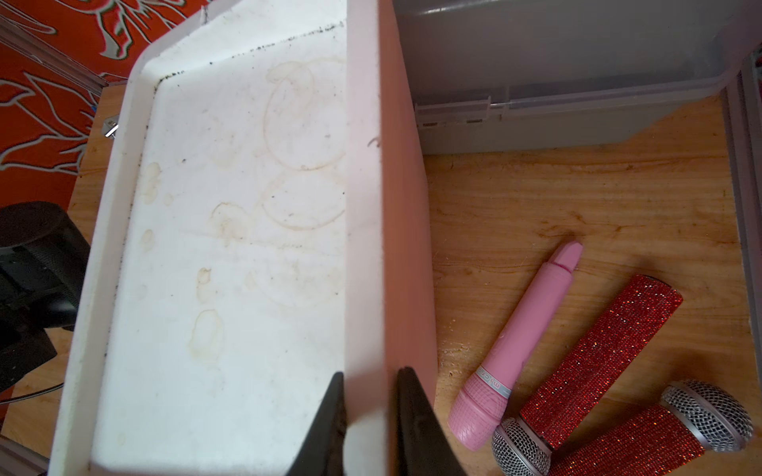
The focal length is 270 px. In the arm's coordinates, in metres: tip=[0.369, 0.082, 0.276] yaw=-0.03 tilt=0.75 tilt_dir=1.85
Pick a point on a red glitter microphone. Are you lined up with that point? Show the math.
Red glitter microphone: pixel (639, 442)
Spot straight below the gripper: (377, 384)
Offset right in the picture ≈ 0.186 m
Offset up in the picture ≈ -0.087 m
Picture right, in the arm's axes = (cos(yaw), sin(yaw)) = (cos(-0.03), sin(-0.03)) = (1.000, -0.030)
Picture up, in the arm's axes = (-sin(yaw), cos(yaw)) = (0.030, 1.000)
Move = offset right · picture right + offset up · picture up = 0.186 · (1.000, -0.030) + (-0.087) · (0.030, 1.000) = (0.183, -0.093) m
Goal = tip + move = (0.369, 0.082) + (0.183, -0.093) = (0.552, -0.011) m
Distance to move = √(0.183² + (-0.093)²) = 0.205 m
Lined up (within 0.02 m)? 0.205 ≥ 0.02, so no
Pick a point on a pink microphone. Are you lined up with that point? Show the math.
Pink microphone: pixel (480, 404)
Spot straight below the gripper: (377, 384)
Offset right in the picture ≈ 0.049 m
Offset up in the picture ≈ -0.067 m
Picture right, in the arm's axes = (cos(yaw), sin(yaw)) = (cos(-0.03), sin(-0.03)) = (1.000, -0.030)
Picture up, in the arm's axes = (-sin(yaw), cos(yaw)) = (0.030, 1.000)
Move = offset right · picture right + offset up · picture up = 0.049 · (1.000, -0.030) + (-0.067) · (0.030, 1.000) = (0.047, -0.068) m
Goal = tip + move = (0.369, 0.082) + (0.047, -0.068) = (0.416, 0.014) m
Distance to move = √(0.047² + (-0.068)²) = 0.083 m
Lined up (within 0.02 m)? 0.083 ≥ 0.02, so no
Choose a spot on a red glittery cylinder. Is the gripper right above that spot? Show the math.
Red glittery cylinder: pixel (647, 301)
Spot straight below the gripper: (377, 384)
Offset right in the picture ≈ 0.208 m
Offset up in the picture ≈ 0.030 m
Picture right, in the arm's axes = (cos(yaw), sin(yaw)) = (cos(-0.03), sin(-0.03)) = (1.000, -0.030)
Picture up, in the arm's axes = (-sin(yaw), cos(yaw)) = (0.030, 1.000)
Move = offset right · picture right + offset up · picture up = 0.208 · (1.000, -0.030) + 0.030 · (0.030, 1.000) = (0.209, 0.024) m
Goal = tip + move = (0.369, 0.082) + (0.209, 0.024) = (0.578, 0.106) m
Distance to move = √(0.209² + 0.024²) = 0.210 m
Lined up (within 0.02 m)? 0.210 ≥ 0.02, so no
